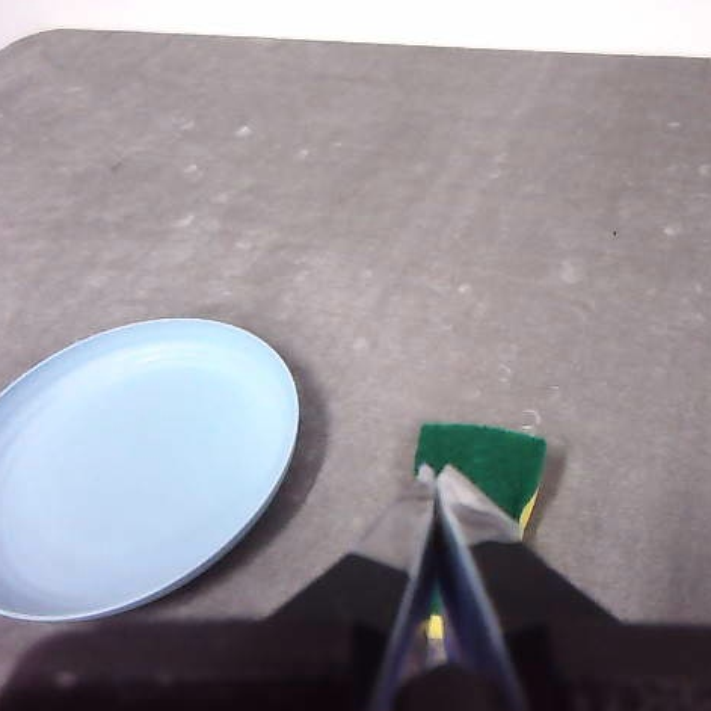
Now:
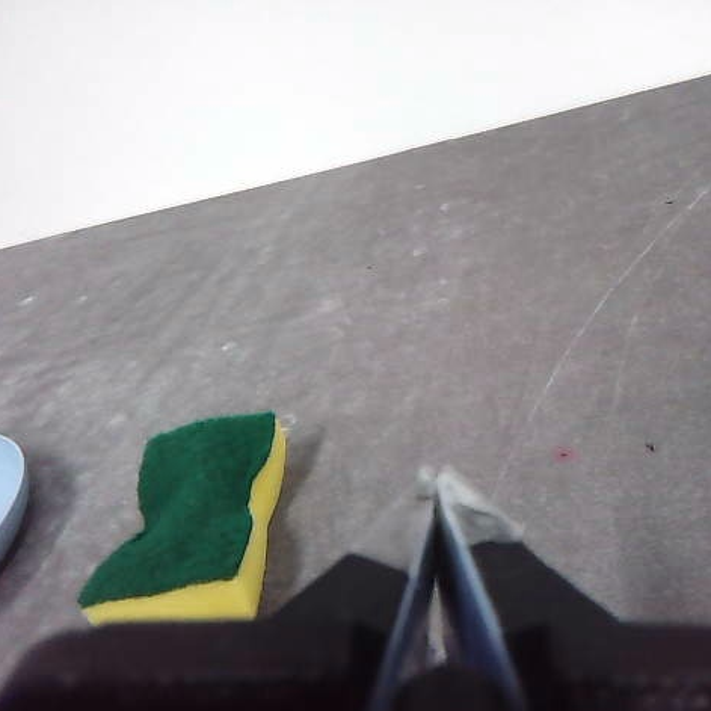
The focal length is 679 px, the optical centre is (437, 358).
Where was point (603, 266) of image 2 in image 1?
out of view
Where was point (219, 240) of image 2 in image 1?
[445, 122]
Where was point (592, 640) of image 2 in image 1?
on the gripper
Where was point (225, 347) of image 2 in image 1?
[462, 290]
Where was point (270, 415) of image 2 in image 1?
[543, 441]
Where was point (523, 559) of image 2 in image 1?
on the gripper
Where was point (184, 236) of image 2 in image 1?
[404, 98]
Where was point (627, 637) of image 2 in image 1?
on the gripper
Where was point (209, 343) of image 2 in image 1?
[444, 276]
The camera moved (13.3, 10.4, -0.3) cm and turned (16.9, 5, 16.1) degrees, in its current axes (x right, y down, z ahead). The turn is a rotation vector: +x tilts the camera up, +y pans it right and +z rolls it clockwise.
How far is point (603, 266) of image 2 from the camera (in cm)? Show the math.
Match in image 1: out of view, so can't triangulate
Estimated depth ≈ 43.8 cm
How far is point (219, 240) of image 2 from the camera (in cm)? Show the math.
Match in image 1: (445, 122)
Lens distortion: small
With the camera's turn undone = (445, 122) rotated by (-16.9, -5, -16.1) degrees = (352, 343)
Shift in x = 352 − 219 = 133 px
Pixels from centre = 352 − 437 = -85 px
Depth = (focal length × move right − pixels from centre × move ahead) ÷ shift = (679 × 13.3 − (-85) × (-0.3)) ÷ 133 = (9030.7 − 25.5) ÷ 133 = 9005.2 ÷ 133 = 67.7 cm
